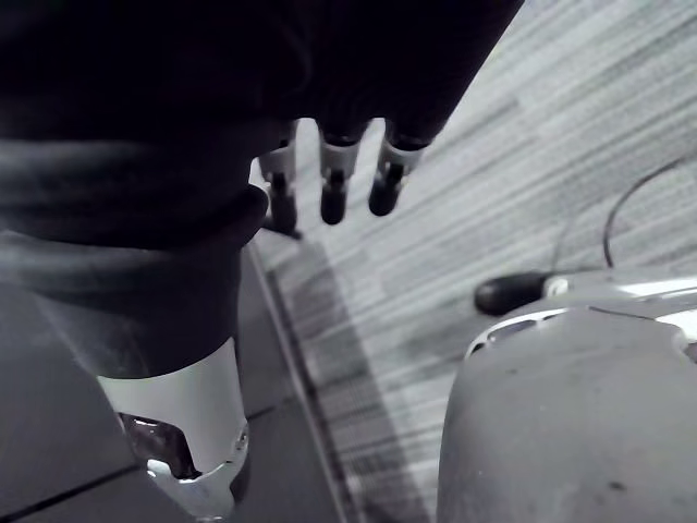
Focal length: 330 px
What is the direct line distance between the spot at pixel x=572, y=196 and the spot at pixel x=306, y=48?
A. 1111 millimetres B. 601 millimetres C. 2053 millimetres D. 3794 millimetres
B
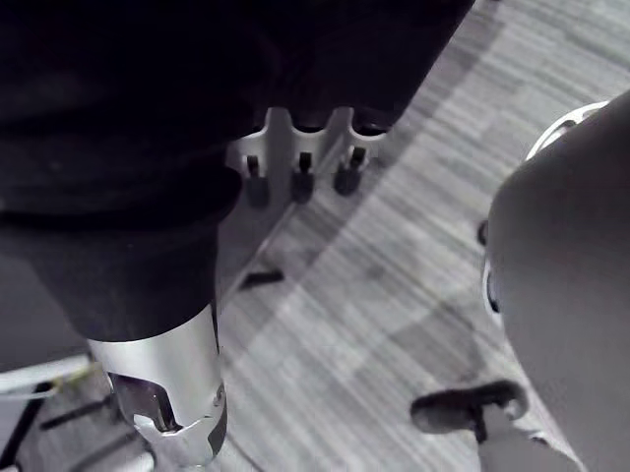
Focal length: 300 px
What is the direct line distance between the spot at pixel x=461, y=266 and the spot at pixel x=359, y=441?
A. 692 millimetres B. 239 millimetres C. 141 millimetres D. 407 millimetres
D
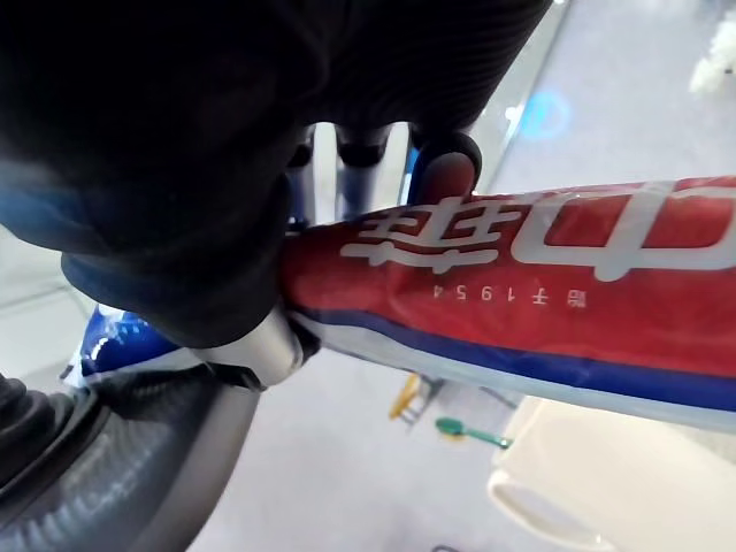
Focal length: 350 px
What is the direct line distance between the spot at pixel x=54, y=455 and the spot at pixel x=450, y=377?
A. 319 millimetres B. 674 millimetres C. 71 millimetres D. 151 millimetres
D
